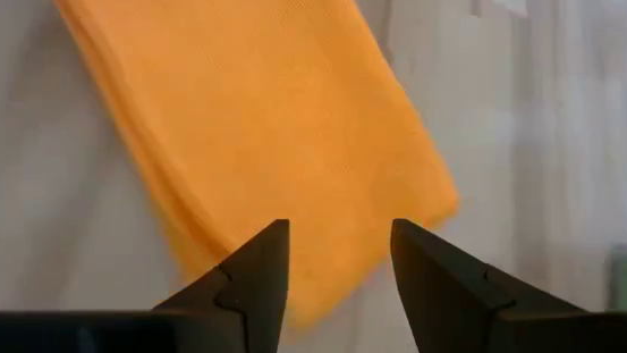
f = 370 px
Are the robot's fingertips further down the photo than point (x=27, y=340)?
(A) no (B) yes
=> (A) no
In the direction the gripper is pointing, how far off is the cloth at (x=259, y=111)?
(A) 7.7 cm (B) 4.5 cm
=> (A) 7.7 cm
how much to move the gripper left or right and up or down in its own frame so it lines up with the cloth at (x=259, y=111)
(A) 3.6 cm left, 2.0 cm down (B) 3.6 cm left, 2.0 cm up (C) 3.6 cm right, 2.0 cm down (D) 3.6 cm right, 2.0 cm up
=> (B) 3.6 cm left, 2.0 cm up
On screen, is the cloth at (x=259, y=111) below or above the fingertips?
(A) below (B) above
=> (B) above
